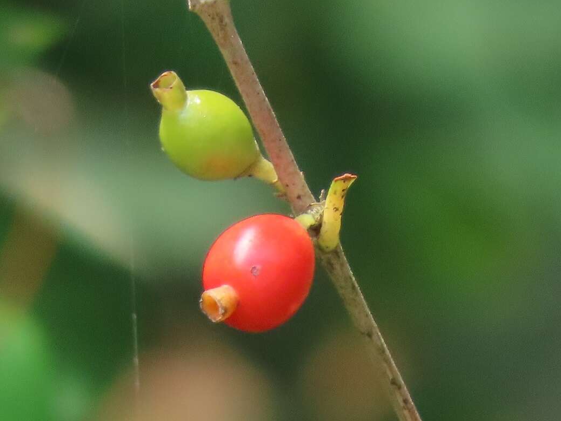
Where along the depth axis is the red berry seen at (258, 272), counting from the camera in millimeters? Digits only. 108
How far apart, point to point, are the green unripe berry seen at (207, 132) and the red berry seen at (258, 272) in millimeters? Digits only. 10
Checking: how far is the green unripe berry seen at (207, 132) from my camera right now in millimeters? Digits only. 109
Find out if pixel (271, 296) is farther than 300 mm from the camera no
In this picture, how far from the camera is pixel (212, 136) in millimeters? Digits only. 109
I'd like to know the distance between pixel (212, 136) and pixel (271, 296). (Unit: millimeters) Digits only. 12
